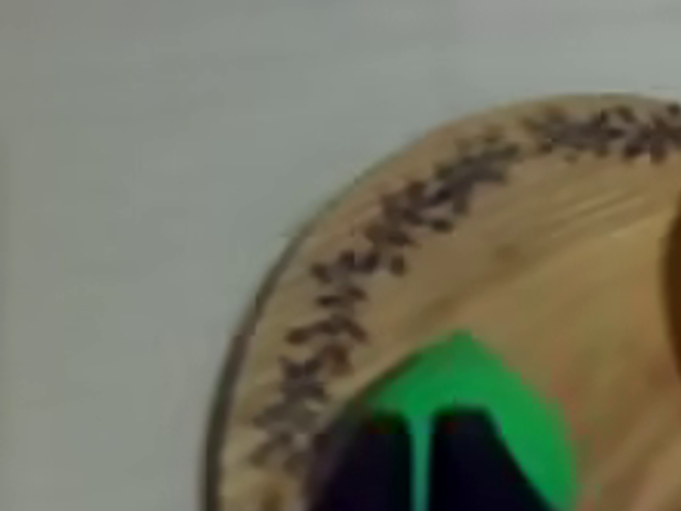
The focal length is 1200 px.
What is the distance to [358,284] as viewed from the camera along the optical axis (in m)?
0.414

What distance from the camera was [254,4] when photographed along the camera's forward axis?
0.468 meters

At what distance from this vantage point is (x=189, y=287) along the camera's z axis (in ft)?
1.328

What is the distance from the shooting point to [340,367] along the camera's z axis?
39.8 cm

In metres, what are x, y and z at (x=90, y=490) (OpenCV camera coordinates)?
(-0.078, 0.074, 0.364)

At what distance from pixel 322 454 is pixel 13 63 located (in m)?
0.185

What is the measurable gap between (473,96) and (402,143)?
0.135 feet

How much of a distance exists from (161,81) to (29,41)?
0.054m

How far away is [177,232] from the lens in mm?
414

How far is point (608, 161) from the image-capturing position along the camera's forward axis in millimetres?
461

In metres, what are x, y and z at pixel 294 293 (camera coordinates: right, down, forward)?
(-0.016, 0.013, 0.406)

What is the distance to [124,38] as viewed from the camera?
44.8 centimetres

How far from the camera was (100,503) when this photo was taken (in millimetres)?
362

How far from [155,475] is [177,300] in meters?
0.062

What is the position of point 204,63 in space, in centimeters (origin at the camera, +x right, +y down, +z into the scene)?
(-5.2, -7.3, 45.0)

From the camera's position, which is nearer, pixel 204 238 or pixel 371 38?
pixel 204 238

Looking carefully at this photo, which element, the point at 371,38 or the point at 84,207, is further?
the point at 371,38

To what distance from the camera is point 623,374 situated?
0.427m

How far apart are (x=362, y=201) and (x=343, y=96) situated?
5.2 cm

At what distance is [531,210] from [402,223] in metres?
0.052
